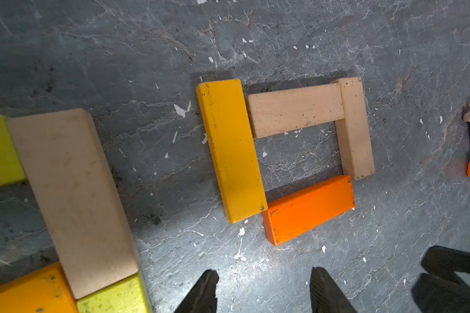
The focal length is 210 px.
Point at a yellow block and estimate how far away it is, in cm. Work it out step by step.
Pixel: (220, 95)
Edge pixels: (211, 154), (253, 144)
Apparent size = sqrt((253 - 211)**2 + (154 - 144)**2) = 43 px
Physical size ~ 3.0 cm
Depth = focal length * physical size / apparent size = 210 * 3.0 / 43 = 14.7 cm
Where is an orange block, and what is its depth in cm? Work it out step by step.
Pixel: (305, 209)
Edge pixels: (301, 190), (316, 226)
Apparent size = sqrt((316 - 301)**2 + (226 - 190)**2) = 39 px
Physical size ~ 3.2 cm
Depth = focal length * physical size / apparent size = 210 * 3.2 / 39 = 17.2 cm
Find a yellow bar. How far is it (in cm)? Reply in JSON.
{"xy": [116, 311], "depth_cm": 11.5}
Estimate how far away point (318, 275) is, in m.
0.084
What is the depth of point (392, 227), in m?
0.239
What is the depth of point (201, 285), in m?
0.082
